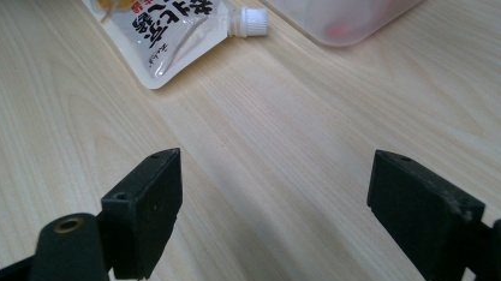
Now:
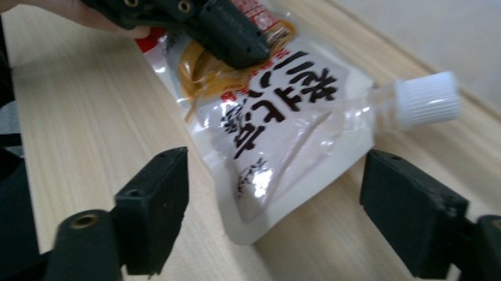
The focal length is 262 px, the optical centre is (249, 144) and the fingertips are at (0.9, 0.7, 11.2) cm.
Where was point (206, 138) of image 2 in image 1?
[120, 32]
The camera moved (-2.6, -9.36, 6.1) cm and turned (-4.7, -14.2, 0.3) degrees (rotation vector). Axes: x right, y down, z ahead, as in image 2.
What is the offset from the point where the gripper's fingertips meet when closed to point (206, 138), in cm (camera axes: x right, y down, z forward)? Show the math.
In image 1: (120, 32)
Lens distortion: small
Without the rotation = (120, 32) rotated by (4.7, 14.2, -0.3) degrees = (189, 17)
Shift in y = 17 - 138 = -121 px
Pixels from centre = 17 - 144 = -127 px
Depth = (focal length · move down - pixels from centre · move ahead) / shift = (262 · (-9.36) - (-127) · 6.1) / (-121) = (-2452.32 - (-774.7)) / (-121) = -1677.62 / (-121) = 13.9 cm
Right of the camera = (x - centre x) · depth / focal length = (206 - 249) · 13.9 / 262 = -2.3 cm
Down from the camera = (y - centre y) · depth / focal length = (138 - 144) · 13.9 / 262 = -0.3 cm
Offset = (right, down, depth) - fingertips = (-2.3, -0.3, 13.9) - (0.9, 0.7, 11.2) = (-3.2, -1.0, 2.7) cm
Between the fingers? no
